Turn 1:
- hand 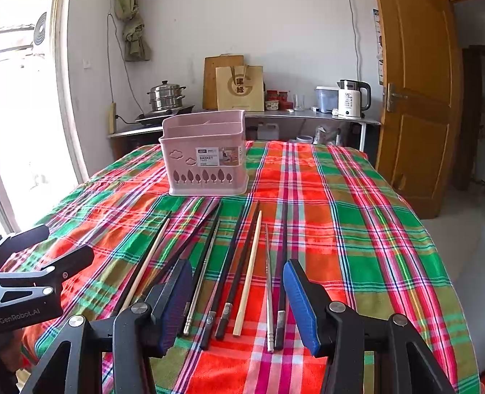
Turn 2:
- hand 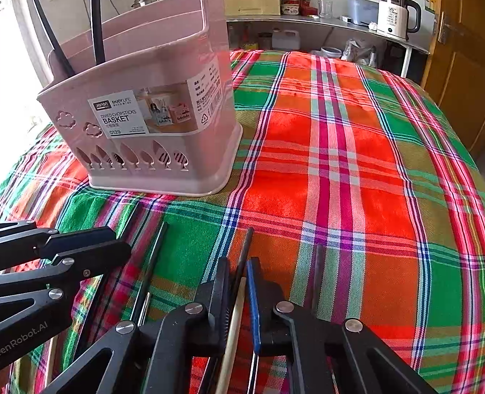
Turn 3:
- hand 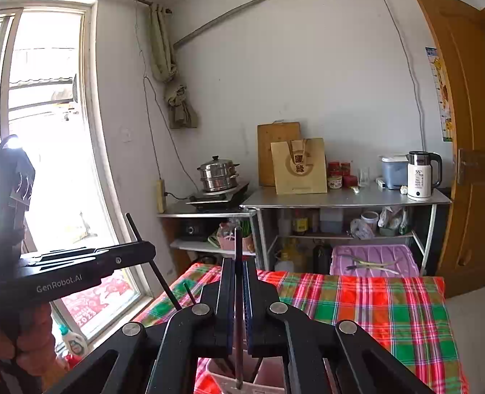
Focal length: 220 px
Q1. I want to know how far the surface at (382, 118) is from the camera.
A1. about 119.2 cm

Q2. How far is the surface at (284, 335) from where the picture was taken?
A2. about 6.5 cm

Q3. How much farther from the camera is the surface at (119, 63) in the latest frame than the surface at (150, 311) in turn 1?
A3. 106.8 cm

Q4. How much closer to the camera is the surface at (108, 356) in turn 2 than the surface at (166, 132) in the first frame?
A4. 34.7 cm

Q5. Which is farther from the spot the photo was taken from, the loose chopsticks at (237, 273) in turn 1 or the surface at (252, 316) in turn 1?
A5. the loose chopsticks at (237, 273) in turn 1

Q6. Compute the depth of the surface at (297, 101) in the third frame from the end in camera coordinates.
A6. about 145.4 cm

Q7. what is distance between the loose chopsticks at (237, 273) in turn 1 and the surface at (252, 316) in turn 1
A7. about 5.4 cm

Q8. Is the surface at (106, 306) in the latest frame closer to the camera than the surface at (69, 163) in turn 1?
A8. no

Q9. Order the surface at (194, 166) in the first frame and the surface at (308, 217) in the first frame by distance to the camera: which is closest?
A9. the surface at (308, 217) in the first frame

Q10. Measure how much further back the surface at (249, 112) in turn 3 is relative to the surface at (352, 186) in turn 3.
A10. about 26.3 cm

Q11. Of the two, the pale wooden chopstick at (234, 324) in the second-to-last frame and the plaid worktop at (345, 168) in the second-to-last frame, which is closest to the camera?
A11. the pale wooden chopstick

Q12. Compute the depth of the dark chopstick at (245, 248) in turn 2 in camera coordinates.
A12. about 13.2 cm

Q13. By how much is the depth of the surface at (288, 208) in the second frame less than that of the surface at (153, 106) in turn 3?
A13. 129.7 cm

